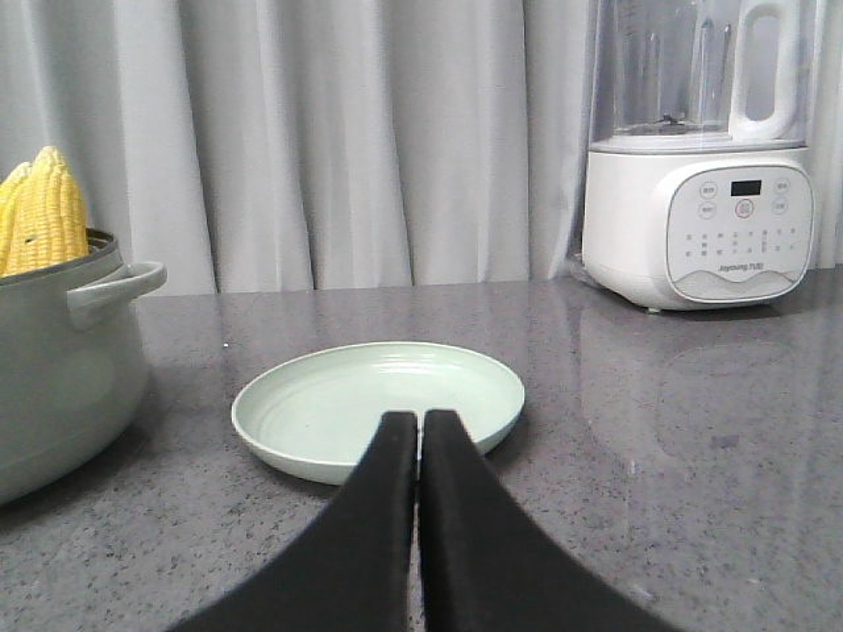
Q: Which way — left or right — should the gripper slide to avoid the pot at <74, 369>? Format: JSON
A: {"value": "right"}
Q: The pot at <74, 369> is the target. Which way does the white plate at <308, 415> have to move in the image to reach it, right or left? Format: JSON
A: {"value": "left"}
